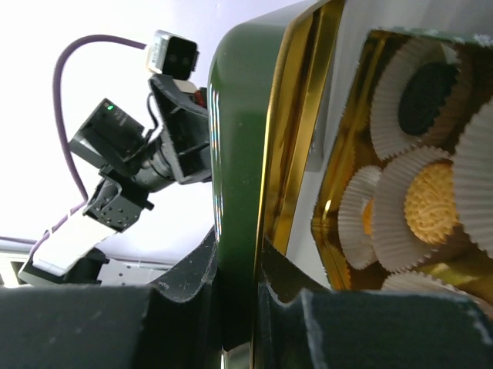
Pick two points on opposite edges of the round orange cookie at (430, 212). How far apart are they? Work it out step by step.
Real size ≈ 4.7 cm
Edges: (425, 166), (434, 244)
Size in the image = √((434 - 425)² + (244 - 166)²) = 79 px
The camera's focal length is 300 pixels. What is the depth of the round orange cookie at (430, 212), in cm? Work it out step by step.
Depth = focal length · real size / size in the image = 300 · 4.7 / 79 = 17.8 cm
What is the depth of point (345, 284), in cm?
22.6
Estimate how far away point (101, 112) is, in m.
0.309
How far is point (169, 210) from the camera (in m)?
0.892
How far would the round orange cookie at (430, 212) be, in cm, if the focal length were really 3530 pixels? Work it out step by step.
Depth = focal length · real size / size in the image = 3530 · 4.7 / 79 = 210.0 cm
